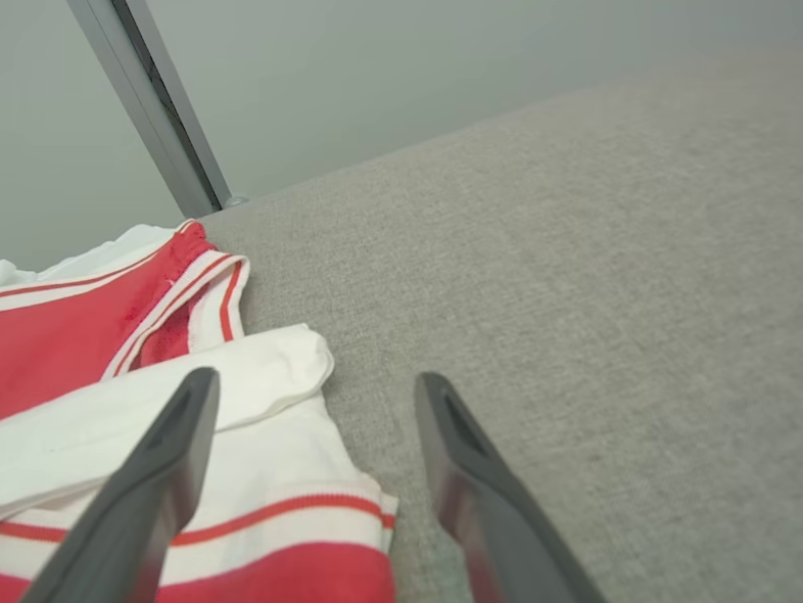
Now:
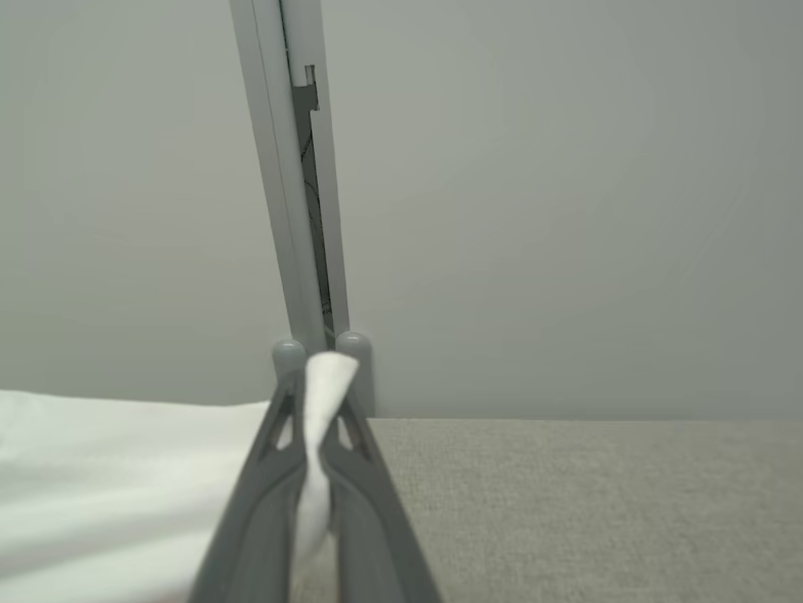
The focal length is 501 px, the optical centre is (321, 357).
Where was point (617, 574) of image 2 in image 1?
[395, 180]
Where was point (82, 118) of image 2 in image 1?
out of view
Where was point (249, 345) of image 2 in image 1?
hidden
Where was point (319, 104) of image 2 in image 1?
out of view
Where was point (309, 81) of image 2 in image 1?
out of view
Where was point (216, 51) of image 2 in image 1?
out of view
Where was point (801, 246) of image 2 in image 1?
out of view
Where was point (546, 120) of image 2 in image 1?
out of view
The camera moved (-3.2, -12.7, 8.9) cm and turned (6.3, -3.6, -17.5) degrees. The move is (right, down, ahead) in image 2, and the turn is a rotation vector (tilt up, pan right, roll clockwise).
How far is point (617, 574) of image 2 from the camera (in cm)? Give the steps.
Same point in image 1: (395, 180)
Lens distortion: small
Without the rotation = (395, 180) rotated by (-6.3, 3.6, 17.5) degrees = (465, 271)
Parallax in y = 271 - 574 = -303 px
Pixels from centre = 271 - 357 = -86 px
Depth = (focal length * move down - pixels from centre * move ahead) / parallax = (501 * (-12.7) - (-86) * 8.9) / (-303) = (-6362.7 - (-765.4)) / (-303) = -5597.3 / (-303) = 18.5 cm
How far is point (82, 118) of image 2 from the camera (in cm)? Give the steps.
Same point in image 1: out of view, so can't triangulate
Depth: about 44.5 cm
